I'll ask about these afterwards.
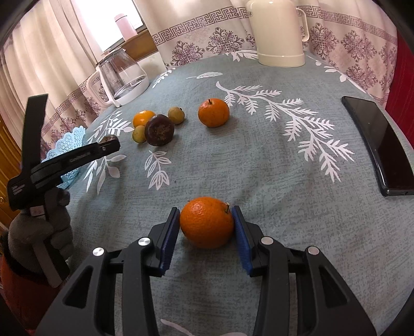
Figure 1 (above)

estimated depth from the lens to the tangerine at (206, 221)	0.093m
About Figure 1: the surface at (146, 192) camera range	0.168m
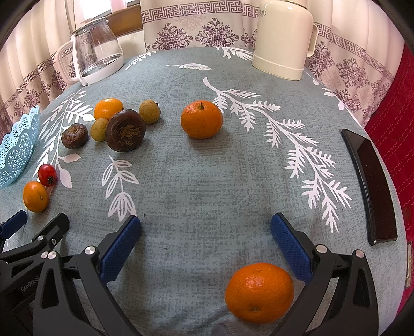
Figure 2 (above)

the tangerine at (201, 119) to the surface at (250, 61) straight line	0.312m
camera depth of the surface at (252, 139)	0.152m
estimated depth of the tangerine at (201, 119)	0.136m
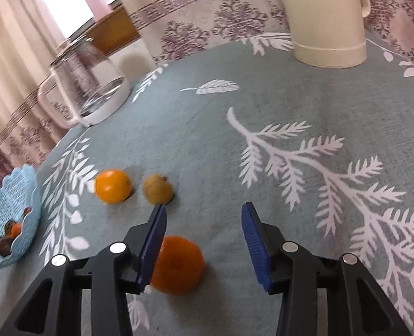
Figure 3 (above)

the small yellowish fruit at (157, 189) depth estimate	0.173m
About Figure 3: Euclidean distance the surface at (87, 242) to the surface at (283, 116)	0.243m
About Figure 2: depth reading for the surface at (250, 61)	0.319m
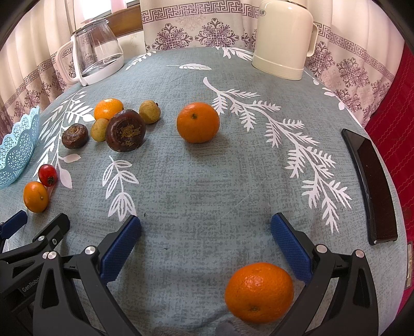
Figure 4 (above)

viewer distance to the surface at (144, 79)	0.255m
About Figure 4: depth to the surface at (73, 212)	0.109m
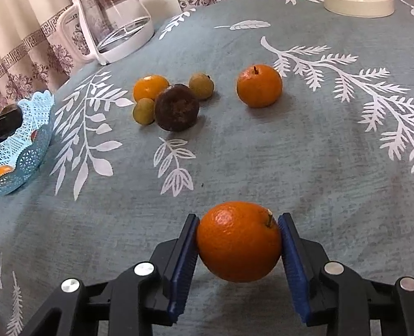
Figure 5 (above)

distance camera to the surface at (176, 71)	0.320m
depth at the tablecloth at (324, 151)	0.161m
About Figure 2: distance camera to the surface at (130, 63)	0.351m
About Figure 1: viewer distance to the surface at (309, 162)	0.125m
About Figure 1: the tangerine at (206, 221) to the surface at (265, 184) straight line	0.065m
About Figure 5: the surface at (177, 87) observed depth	0.219m
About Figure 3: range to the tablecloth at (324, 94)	0.191m
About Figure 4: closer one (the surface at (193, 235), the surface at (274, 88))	The surface at (193, 235)
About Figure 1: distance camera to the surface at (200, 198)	0.108m
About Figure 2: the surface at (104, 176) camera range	0.132m
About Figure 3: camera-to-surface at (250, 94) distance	0.239m
